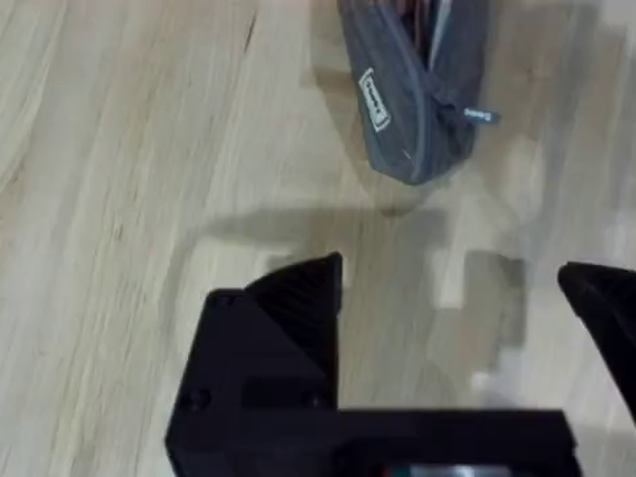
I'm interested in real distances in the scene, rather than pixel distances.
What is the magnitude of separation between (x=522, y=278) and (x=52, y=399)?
0.35 m

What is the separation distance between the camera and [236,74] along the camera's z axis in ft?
1.21

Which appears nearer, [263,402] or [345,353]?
[263,402]

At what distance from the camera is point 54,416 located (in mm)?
353

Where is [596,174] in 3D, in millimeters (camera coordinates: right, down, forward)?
(210, -48, 353)

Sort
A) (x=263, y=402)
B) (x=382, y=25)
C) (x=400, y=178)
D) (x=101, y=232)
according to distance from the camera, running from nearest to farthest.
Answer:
(x=263, y=402) < (x=382, y=25) < (x=400, y=178) < (x=101, y=232)

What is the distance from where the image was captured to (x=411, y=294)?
35.1 cm

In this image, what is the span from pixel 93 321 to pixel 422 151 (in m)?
0.26

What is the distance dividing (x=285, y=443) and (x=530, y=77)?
34.7 cm

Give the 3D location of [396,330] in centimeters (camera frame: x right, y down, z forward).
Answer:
(5.8, 6.7, 34.9)

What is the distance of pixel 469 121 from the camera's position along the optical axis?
0.30 metres

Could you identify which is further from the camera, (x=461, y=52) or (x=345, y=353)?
(x=345, y=353)

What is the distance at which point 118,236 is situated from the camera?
363mm

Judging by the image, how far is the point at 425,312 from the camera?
1.147 feet

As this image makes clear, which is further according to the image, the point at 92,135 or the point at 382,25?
the point at 92,135

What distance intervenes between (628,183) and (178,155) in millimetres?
338

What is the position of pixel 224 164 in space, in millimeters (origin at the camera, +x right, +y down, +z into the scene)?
(-69, -55, 364)

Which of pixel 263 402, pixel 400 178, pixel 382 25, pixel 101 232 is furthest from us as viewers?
pixel 101 232

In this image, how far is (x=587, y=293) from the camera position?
0.19 metres

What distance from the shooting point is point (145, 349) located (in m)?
0.35

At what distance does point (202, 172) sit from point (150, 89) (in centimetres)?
7.5

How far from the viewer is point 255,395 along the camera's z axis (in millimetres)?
126

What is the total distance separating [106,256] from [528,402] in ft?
1.07
